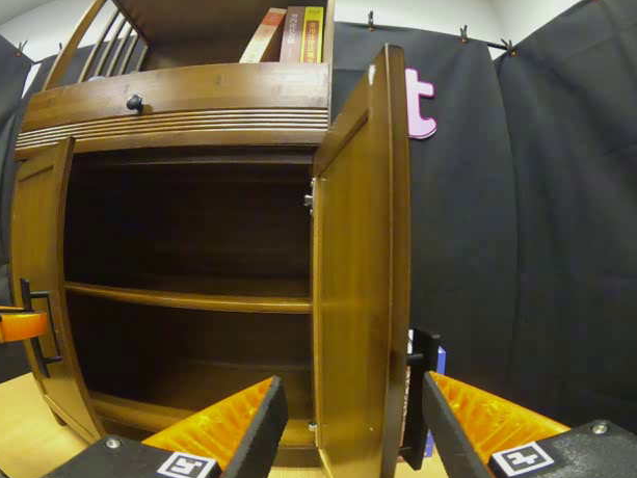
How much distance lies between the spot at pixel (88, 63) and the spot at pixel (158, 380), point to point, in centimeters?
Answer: 89.2 cm.
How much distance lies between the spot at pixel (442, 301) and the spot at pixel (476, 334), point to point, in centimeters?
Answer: 17.9 cm.
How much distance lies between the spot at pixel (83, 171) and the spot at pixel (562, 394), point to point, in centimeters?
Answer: 131.7 cm.
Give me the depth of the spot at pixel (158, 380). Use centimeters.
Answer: 70.4 cm.
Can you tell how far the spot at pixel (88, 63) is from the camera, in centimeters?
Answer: 54.0 cm.
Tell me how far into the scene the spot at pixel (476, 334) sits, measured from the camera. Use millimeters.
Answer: 951 mm.
